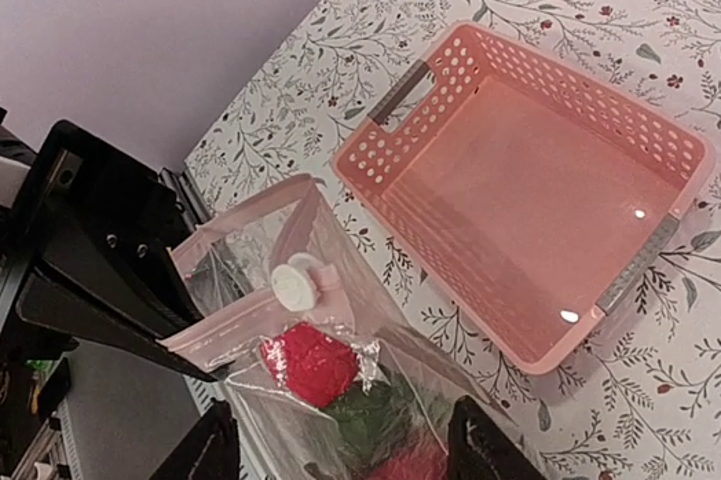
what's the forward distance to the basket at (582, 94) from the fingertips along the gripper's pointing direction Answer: 29.9 cm
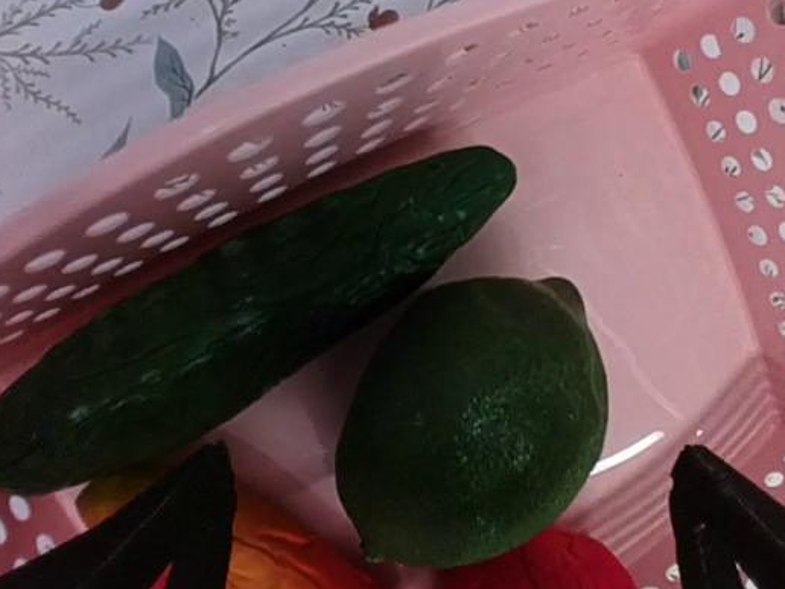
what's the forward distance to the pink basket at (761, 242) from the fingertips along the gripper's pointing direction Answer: 9.4 cm
